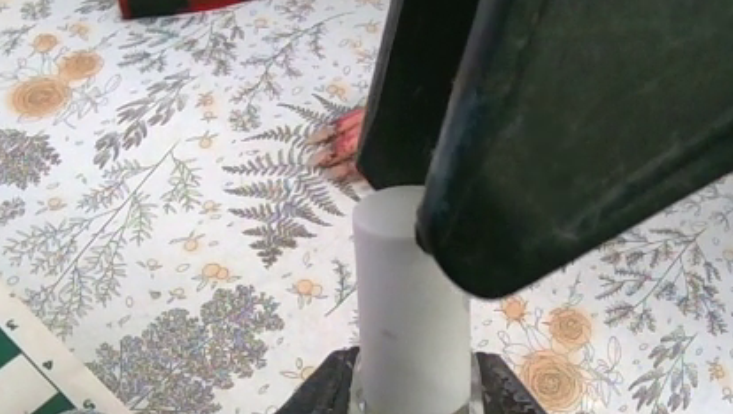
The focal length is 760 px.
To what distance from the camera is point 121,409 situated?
42.9 cm

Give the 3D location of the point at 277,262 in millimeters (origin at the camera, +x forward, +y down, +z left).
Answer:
(497, 37, 56)

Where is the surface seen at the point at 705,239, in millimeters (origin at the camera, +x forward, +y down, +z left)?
(524, 23, -242)

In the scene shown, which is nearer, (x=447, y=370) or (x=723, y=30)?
(x=723, y=30)

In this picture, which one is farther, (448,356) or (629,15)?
(448,356)

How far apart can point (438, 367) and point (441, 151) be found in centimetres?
3.9

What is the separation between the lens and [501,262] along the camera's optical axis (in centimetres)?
7.5

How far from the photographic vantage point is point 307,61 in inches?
24.17

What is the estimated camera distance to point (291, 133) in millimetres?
566

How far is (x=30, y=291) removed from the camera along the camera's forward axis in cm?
47.6

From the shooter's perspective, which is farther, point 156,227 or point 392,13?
point 156,227

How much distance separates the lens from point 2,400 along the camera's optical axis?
0.43 metres

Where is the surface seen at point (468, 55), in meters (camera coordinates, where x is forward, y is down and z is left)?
(0.076, -0.015, -0.010)

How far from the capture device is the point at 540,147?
71mm

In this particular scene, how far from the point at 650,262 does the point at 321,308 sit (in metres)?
0.23

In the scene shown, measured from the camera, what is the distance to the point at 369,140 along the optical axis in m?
0.11

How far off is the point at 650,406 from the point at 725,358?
6.6cm

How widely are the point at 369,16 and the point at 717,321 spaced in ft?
1.20

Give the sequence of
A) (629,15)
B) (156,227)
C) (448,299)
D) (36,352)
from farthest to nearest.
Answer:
(156,227) > (36,352) > (448,299) > (629,15)

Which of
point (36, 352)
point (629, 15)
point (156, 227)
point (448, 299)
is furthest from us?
point (156, 227)

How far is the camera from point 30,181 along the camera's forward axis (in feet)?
1.73

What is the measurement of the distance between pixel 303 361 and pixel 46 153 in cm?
23.9
